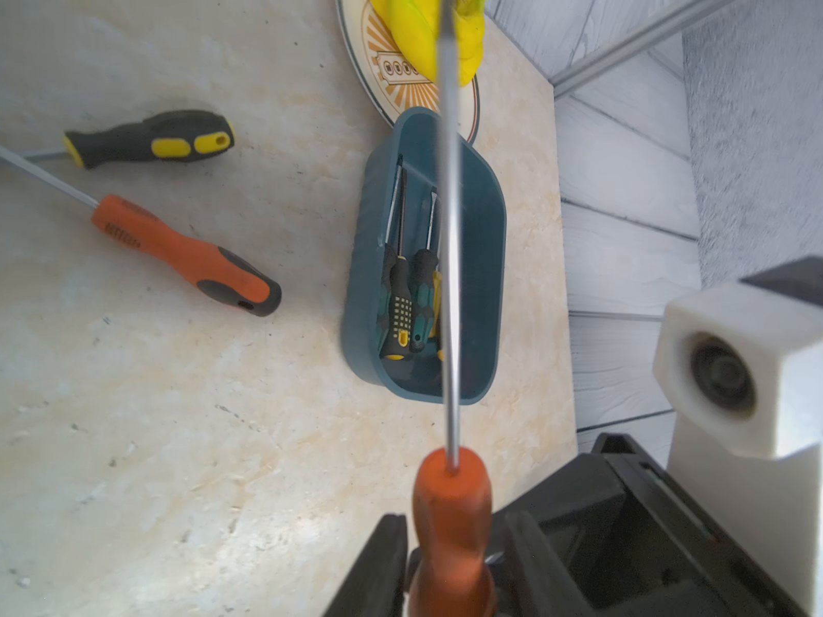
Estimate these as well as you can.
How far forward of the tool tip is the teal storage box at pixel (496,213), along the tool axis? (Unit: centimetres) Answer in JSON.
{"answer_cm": 34.4}

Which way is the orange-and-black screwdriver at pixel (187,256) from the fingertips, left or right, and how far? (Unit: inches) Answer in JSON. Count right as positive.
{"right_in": -6.0}

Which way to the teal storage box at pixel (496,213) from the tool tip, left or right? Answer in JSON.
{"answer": "right"}

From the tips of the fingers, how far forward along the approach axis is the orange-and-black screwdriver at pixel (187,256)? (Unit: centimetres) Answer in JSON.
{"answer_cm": 13.9}

